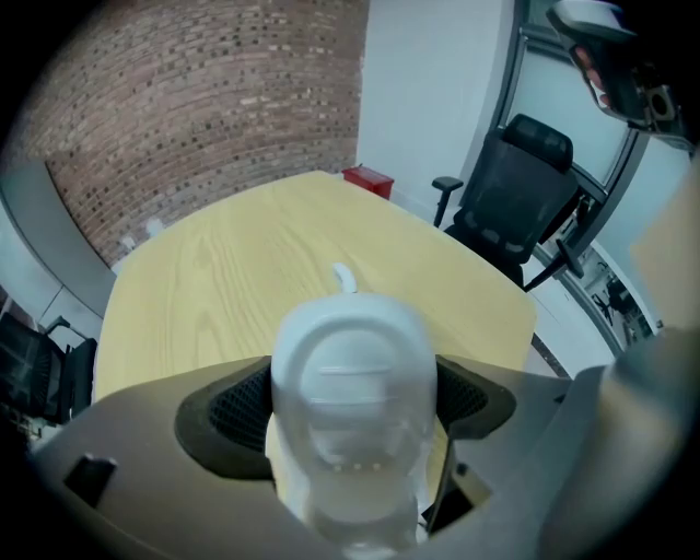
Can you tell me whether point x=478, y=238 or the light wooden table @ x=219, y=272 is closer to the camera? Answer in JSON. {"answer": "light wooden table @ x=219, y=272"}
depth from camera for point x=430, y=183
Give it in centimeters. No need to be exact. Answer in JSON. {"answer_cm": 108}
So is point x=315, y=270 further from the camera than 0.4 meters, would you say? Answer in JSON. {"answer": false}
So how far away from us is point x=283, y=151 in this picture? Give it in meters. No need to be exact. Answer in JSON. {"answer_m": 1.10}
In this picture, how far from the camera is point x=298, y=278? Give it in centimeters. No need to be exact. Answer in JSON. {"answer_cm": 19}
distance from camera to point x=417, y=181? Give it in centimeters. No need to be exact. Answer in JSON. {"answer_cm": 116}
